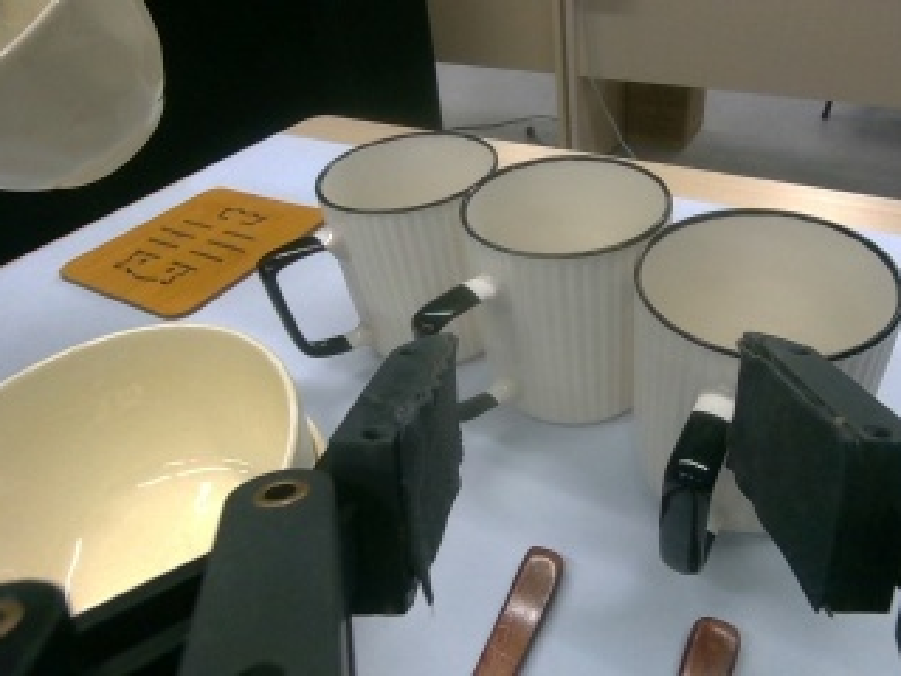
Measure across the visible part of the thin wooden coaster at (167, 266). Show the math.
Physical size ≈ 14.4 cm
Edges: (110, 297), (292, 202)
Size in the image = √((292 − 110)² + (297 − 202)²) = 205 px
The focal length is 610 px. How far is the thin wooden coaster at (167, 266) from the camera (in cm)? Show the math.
Depth = focal length × physical size ÷ size in the image = 610 × 14.4 ÷ 205 = 42.8 cm
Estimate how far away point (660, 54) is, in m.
1.621
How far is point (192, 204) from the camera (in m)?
0.499
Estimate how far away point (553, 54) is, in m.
1.766
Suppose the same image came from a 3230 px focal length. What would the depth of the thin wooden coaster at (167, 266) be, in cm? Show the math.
Depth = focal length × physical size ÷ size in the image = 3230 × 14.4 ÷ 205 = 226.9 cm
